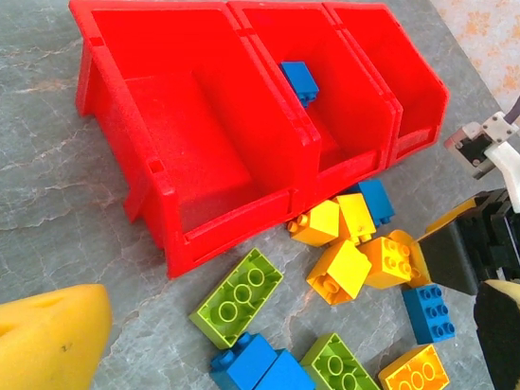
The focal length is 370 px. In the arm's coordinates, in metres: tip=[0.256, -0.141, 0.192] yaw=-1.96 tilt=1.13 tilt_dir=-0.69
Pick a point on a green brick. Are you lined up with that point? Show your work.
Green brick: at (229, 309)
Spot straight below the gripper: (135, 364)
Error right in the picture ≈ 0.051 m
Error up in the picture ≈ 0.035 m
Picture right, in the arm's axes = (cos(yaw), sin(yaw)) = (cos(-1.96), sin(-1.96)) = (-0.379, -0.925)
Picture up, in the arm's axes = (-sin(yaw), cos(yaw)) = (0.925, -0.379)
Move = error right × picture right + error up × picture up = 0.051 × (-0.379, -0.925) + 0.035 × (0.925, -0.379) = (0.013, -0.060) m
New position = tip + move = (0.256, -0.141) + (0.013, -0.060) = (0.269, -0.201) m
Length of the move = √(0.013² + (-0.060)²) = 0.061 m
Lined up (within 0.02 m)? 0.061 ≥ 0.02, so no
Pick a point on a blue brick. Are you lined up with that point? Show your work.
Blue brick: at (427, 311)
Spot straight below the gripper: (135, 364)
Error right in the picture ≈ 0.241 m
Error up in the picture ≈ 0.051 m
Picture right, in the arm's axes = (cos(yaw), sin(yaw)) = (cos(-1.96), sin(-1.96)) = (-0.379, -0.925)
Picture up, in the arm's axes = (-sin(yaw), cos(yaw)) = (0.925, -0.379)
Move = error right × picture right + error up × picture up = 0.241 × (-0.379, -0.925) + 0.051 × (0.925, -0.379) = (-0.044, -0.242) m
New position = tip + move = (0.256, -0.141) + (-0.044, -0.242) = (0.212, -0.383) m
Length of the move = √((-0.044)² + (-0.242)²) = 0.246 m
Lined up (within 0.02 m)? 0.246 ≥ 0.02, so no
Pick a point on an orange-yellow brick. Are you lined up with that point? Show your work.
Orange-yellow brick: at (387, 255)
Spot straight below the gripper: (135, 364)
Error right in the picture ≈ 0.181 m
Error up in the picture ≈ 0.088 m
Picture right, in the arm's axes = (cos(yaw), sin(yaw)) = (cos(-1.96), sin(-1.96)) = (-0.379, -0.925)
Picture up, in the arm's axes = (-sin(yaw), cos(yaw)) = (0.925, -0.379)
Move = error right × picture right + error up × picture up = 0.181 × (-0.379, -0.925) + 0.088 × (0.925, -0.379) = (0.013, -0.201) m
New position = tip + move = (0.256, -0.141) + (0.013, -0.201) = (0.269, -0.342) m
Length of the move = √(0.013² + (-0.201)²) = 0.201 m
Lined up (within 0.02 m)? 0.201 ≥ 0.02, so no
